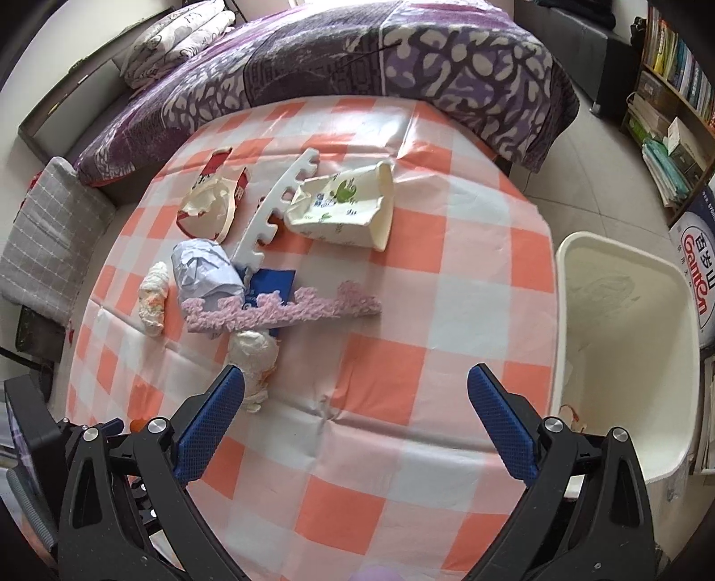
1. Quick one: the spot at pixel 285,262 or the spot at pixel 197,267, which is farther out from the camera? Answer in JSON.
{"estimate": "spot at pixel 285,262"}
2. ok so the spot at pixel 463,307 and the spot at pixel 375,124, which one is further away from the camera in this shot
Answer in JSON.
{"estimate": "spot at pixel 375,124"}
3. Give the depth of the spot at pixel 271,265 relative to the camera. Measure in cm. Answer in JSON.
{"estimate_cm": 23.9}
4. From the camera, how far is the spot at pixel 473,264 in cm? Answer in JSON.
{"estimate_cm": 19.9}
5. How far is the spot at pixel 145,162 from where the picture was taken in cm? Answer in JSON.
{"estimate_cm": 59.0}
